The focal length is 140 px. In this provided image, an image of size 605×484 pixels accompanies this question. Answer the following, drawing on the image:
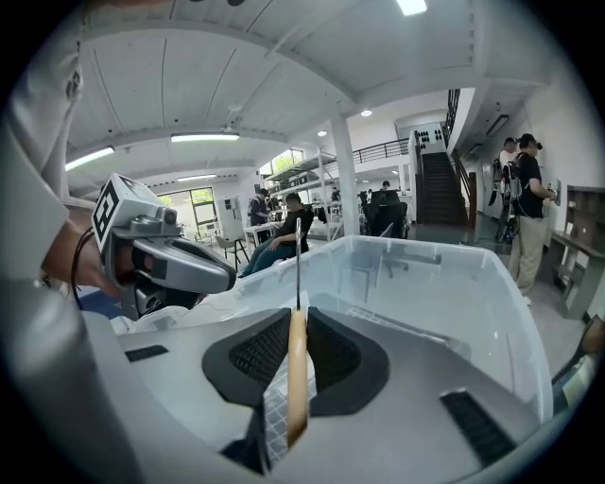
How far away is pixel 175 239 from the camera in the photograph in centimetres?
14.2

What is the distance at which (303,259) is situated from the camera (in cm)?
37.1

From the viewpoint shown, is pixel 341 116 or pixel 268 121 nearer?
pixel 341 116

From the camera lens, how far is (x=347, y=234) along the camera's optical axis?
269.7 centimetres

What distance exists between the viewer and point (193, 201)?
15.662 feet

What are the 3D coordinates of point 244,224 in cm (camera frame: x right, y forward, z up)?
(-258.8, 590.9, 60.8)

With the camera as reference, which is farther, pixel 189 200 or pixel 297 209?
pixel 189 200

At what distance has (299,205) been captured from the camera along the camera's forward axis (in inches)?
82.21

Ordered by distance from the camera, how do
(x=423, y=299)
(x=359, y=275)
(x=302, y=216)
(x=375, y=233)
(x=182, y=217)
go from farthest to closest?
(x=182, y=217) > (x=302, y=216) > (x=375, y=233) > (x=359, y=275) > (x=423, y=299)

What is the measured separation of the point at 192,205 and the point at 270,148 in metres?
3.858

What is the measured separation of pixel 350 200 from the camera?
8.067ft

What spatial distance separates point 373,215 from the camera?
5.450ft

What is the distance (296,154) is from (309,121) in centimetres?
451.6

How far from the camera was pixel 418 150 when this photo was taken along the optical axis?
401.1 centimetres

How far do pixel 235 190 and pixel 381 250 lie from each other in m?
6.286

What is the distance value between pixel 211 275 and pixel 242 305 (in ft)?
0.655

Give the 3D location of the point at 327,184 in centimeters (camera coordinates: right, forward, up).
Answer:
(45.7, 264.0, 104.0)

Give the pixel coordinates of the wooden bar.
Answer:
(298, 379)
